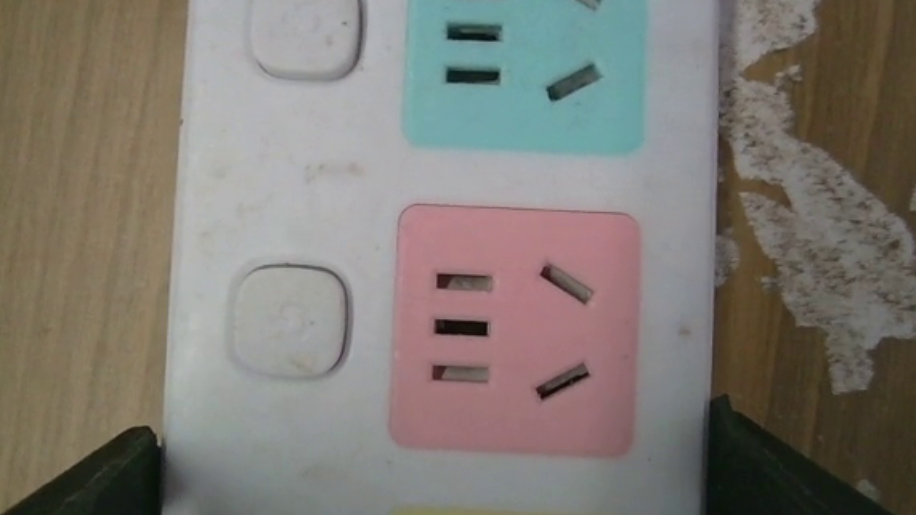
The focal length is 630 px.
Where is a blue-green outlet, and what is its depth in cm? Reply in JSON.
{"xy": [523, 34], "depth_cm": 8.8}
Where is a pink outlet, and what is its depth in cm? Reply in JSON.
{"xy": [517, 329], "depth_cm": 8.6}
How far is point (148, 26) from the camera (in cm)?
12.0
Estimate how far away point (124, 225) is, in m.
0.12
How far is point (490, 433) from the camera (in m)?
0.09
